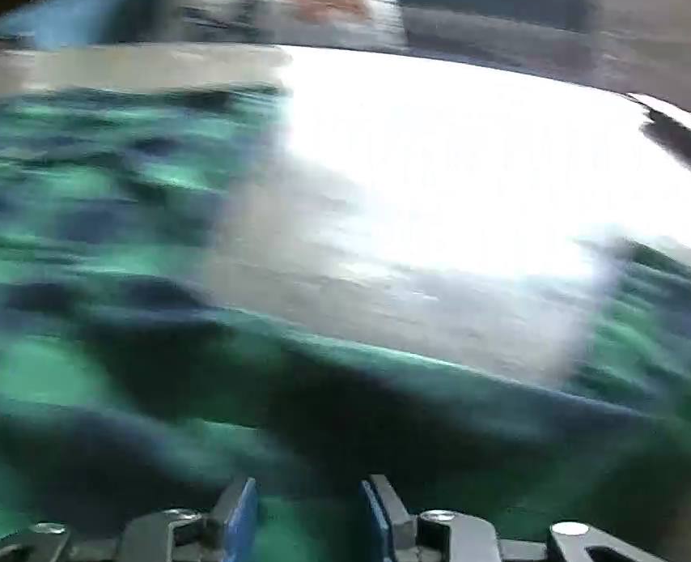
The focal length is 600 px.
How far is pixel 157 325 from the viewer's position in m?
0.239

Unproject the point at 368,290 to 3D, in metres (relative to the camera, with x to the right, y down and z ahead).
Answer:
(0.011, 0.004, 0.281)

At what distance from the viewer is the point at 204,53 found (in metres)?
0.566

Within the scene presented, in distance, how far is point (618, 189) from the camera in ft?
1.237

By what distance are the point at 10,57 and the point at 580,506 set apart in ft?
2.463

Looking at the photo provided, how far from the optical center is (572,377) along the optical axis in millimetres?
241

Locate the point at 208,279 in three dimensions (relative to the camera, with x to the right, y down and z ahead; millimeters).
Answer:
(-66, -1, 283)

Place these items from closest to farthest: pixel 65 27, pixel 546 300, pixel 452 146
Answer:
pixel 546 300, pixel 452 146, pixel 65 27

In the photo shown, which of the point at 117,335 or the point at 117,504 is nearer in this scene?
the point at 117,504

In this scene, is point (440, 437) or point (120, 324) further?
point (120, 324)

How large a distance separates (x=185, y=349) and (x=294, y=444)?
0.061 m

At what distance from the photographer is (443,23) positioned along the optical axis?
168.1 centimetres

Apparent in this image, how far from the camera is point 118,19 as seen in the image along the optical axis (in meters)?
1.605

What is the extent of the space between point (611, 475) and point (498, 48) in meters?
1.717

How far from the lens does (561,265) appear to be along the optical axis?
30.4 centimetres

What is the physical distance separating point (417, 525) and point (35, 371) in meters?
0.187

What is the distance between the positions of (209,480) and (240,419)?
0.030 m

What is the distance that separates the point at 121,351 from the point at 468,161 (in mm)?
258

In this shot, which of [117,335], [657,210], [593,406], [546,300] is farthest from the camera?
[657,210]

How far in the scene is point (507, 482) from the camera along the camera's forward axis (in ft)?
0.615

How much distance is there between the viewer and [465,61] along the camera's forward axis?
1.672 metres

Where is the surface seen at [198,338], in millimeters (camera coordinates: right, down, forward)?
(-58, 22, 231)

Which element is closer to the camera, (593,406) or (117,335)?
(593,406)
